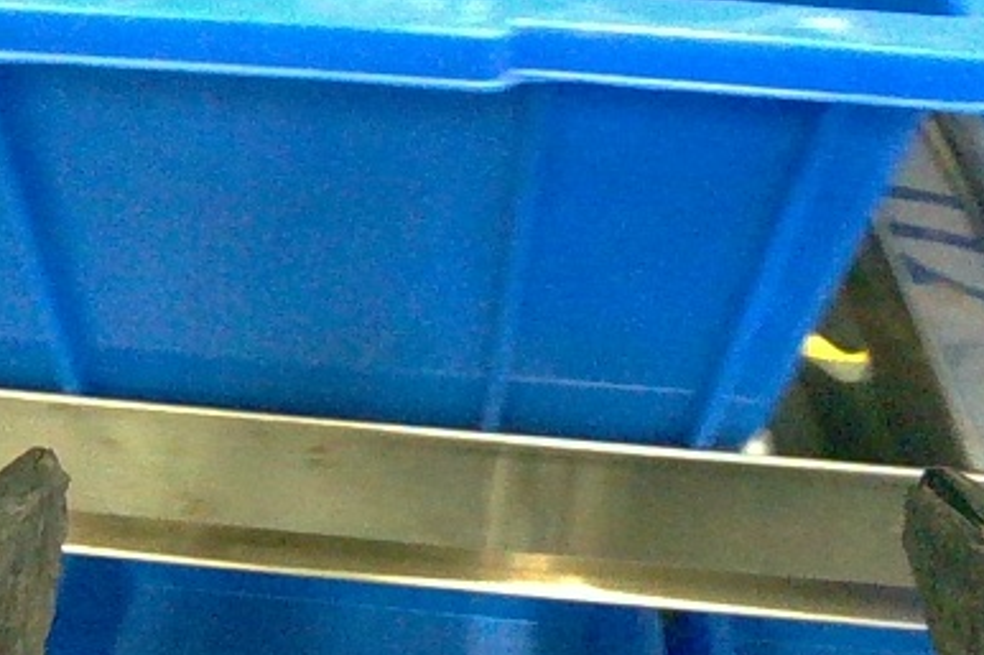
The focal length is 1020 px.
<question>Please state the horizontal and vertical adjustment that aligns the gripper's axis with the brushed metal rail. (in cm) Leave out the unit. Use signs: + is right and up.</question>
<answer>[-0.5, -13.5]</answer>
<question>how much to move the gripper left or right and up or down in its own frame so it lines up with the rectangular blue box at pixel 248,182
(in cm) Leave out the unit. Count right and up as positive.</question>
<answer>[-4.2, -3.8]</answer>
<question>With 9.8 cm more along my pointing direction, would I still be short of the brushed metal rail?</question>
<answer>yes</answer>
